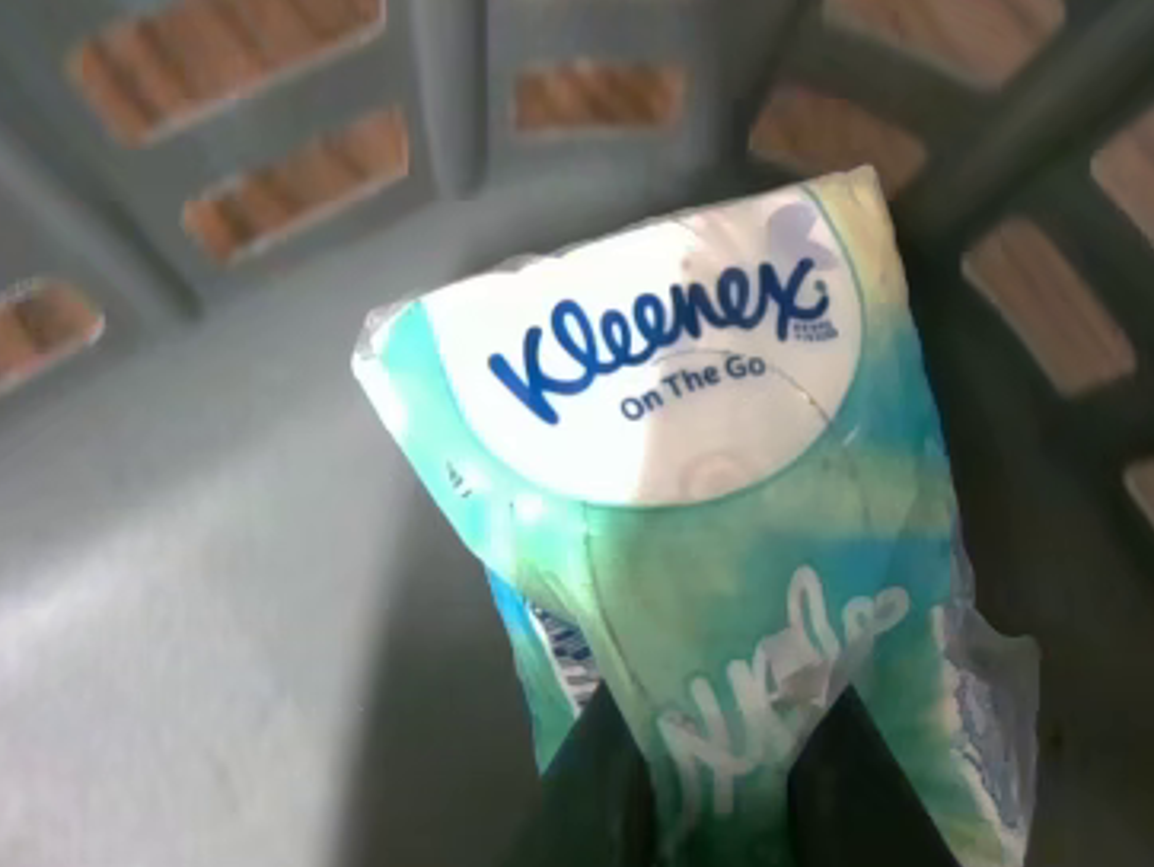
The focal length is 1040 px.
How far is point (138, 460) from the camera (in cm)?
9.9
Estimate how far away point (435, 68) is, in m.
0.087
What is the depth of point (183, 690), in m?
0.099
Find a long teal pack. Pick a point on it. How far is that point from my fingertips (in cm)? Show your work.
Where the fingertips would meet: at (691, 735), depth ≈ 9.5 cm
Long teal pack: at (648, 396), depth ≈ 8.2 cm
Forward = object depth − fingertip depth = 8.2 − 9.5 = -1.3 cm
Right of the fingertips ≈ -0.3 cm
Down from the fingertips ≈ -3.1 cm
Distance = √(forward² + right² + down²) = √((-1.3)² + (-0.3)² + (-3.1)²) = 3.4 cm
